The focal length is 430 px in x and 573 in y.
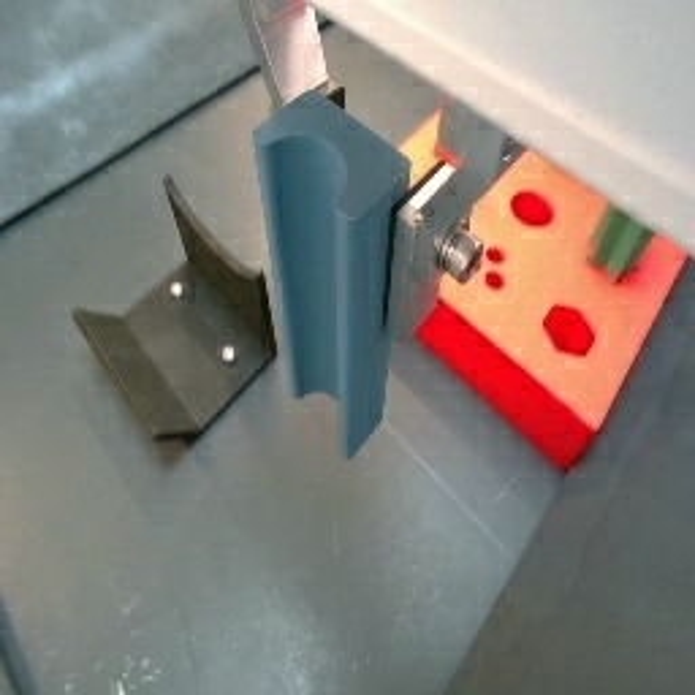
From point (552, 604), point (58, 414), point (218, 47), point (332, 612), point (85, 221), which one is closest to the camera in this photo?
point (552, 604)

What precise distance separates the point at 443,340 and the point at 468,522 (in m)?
0.104

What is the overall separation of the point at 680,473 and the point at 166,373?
1.139 feet

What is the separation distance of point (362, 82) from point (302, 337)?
1.479 ft

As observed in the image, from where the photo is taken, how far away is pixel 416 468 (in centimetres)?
30.4

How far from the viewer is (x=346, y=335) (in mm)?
127

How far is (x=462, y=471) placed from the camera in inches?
11.92

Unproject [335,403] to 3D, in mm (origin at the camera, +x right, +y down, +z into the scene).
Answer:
(-3, 32, 329)

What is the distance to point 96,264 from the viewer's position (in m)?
0.401

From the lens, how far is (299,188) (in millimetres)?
123

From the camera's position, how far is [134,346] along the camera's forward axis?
34.1 centimetres

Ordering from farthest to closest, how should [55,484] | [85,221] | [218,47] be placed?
[218,47] > [85,221] > [55,484]

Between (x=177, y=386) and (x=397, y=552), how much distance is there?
0.189 metres

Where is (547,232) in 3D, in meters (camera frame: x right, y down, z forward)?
(0.167, -0.070, 0.339)

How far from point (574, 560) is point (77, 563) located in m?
0.312

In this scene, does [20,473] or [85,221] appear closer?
[20,473]

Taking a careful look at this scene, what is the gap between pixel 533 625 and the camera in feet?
0.756

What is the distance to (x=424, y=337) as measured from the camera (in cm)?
34.7

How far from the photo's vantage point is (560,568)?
24.5cm

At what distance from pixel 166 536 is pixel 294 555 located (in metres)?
0.088

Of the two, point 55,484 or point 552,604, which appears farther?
point 55,484

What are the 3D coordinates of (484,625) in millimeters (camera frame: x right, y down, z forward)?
(86, 124, 249)

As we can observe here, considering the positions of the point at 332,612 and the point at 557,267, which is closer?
the point at 332,612
